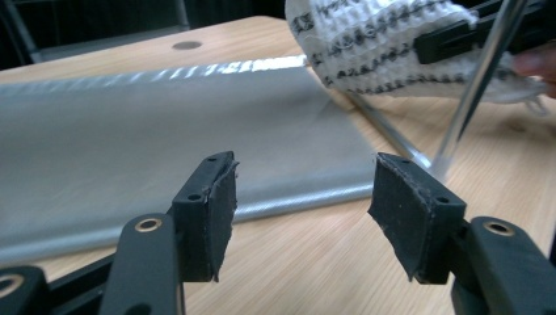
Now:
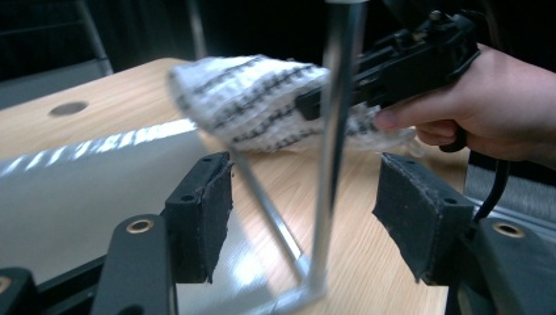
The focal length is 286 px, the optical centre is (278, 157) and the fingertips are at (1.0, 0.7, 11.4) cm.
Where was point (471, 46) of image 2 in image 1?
out of view
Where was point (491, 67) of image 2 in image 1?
out of view
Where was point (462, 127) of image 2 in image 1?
out of view
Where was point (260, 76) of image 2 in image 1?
[390, 4]
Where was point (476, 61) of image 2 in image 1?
out of view
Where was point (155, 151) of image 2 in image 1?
[269, 79]
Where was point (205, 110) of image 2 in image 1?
[327, 32]
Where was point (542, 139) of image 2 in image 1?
out of view
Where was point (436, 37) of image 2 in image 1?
out of view
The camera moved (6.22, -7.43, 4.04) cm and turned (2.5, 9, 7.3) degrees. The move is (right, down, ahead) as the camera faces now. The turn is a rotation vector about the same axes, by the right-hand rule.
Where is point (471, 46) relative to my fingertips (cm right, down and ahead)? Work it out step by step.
Same point in image 1: out of view, so can't triangulate
Estimated depth ~ 19.6 cm
Right of the camera ~ 13.4 cm
Down from the camera ~ -7.7 cm
Offset = (right, down, depth) - fingertips = (13.4, -7.7, 19.6) - (1.0, 0.7, 11.4) = (12.4, -8.4, 8.2) cm
Between the fingers? no
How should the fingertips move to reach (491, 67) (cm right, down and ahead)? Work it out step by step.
Same point in image 1: out of view, so can't triangulate
Estimated depth ~ 19.9 cm
Right of the camera ~ 15.0 cm
Down from the camera ~ -6.4 cm
Offset = (right, down, depth) - fingertips = (15.0, -6.4, 19.9) - (1.0, 0.7, 11.4) = (14.0, -7.1, 8.5) cm
Between the fingers? no
